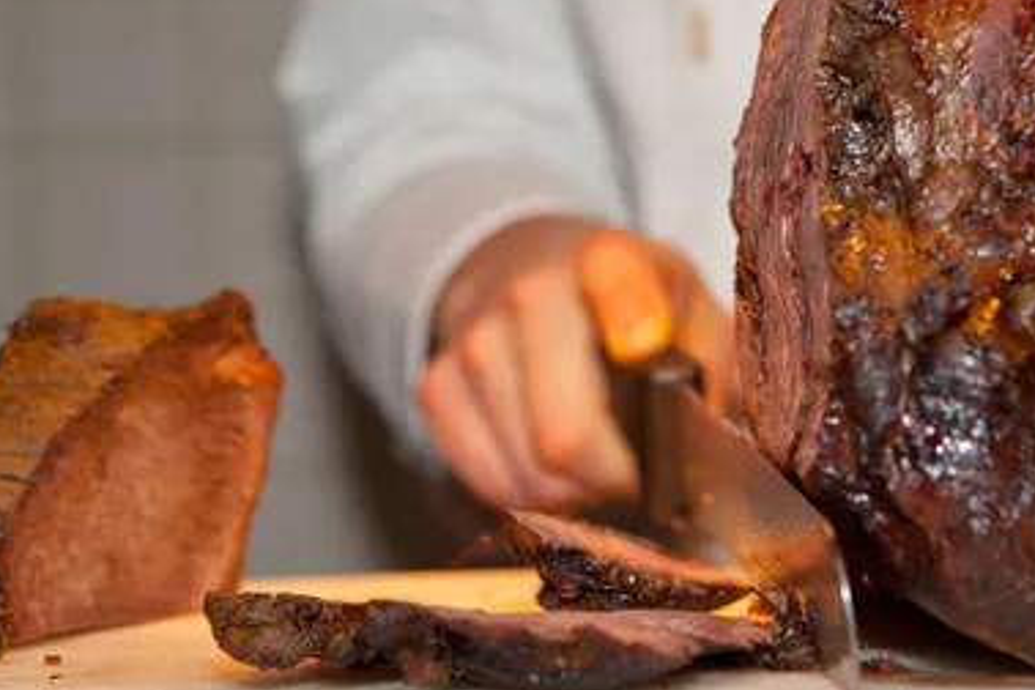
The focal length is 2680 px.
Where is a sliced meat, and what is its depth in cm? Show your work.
Pixel: (475, 642)
Opposite edges: (212, 631), (765, 647)
Apparent span = sqrt((765 - 212)**2 + (647 - 631)**2) = 553 px
True span ~ 15.6 cm
Depth = focal length * true span / apparent span = 2680 * 15.6 / 553 = 75.6 cm
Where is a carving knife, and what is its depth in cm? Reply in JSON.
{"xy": [735, 502], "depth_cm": 88.9}
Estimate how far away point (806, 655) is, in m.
0.789
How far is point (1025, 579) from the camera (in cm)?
76.2
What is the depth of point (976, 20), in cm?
78.1
